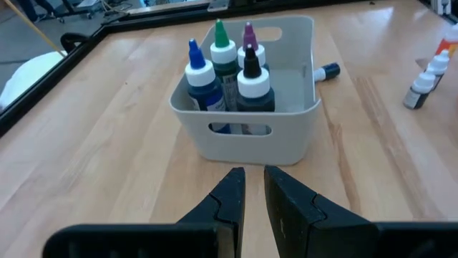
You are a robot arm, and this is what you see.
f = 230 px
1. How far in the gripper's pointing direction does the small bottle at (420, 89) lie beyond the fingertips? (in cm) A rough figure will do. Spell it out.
sixteen centimetres
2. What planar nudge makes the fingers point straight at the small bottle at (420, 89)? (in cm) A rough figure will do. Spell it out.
twenty centimetres to the right, one centimetre up
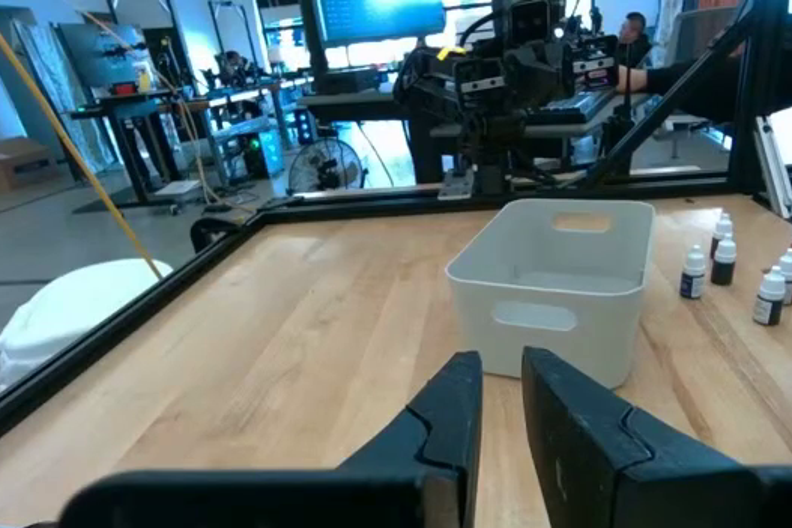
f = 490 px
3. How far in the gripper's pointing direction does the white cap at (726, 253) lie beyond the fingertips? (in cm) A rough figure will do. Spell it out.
thirty-four centimetres
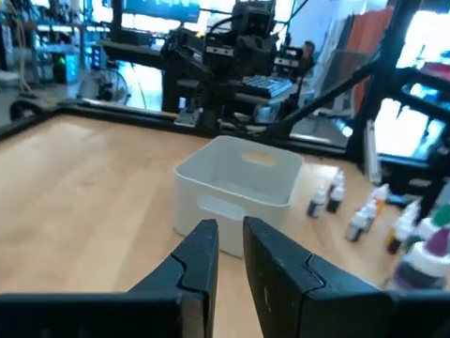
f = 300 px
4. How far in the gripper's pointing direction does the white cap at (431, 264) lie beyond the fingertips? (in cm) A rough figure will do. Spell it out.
eleven centimetres
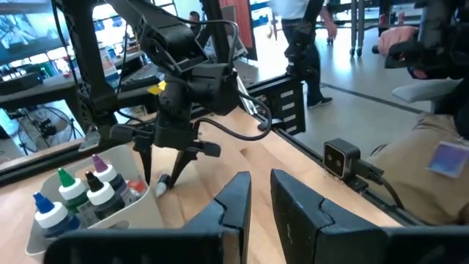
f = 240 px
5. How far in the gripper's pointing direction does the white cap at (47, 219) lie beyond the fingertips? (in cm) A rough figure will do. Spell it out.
twelve centimetres
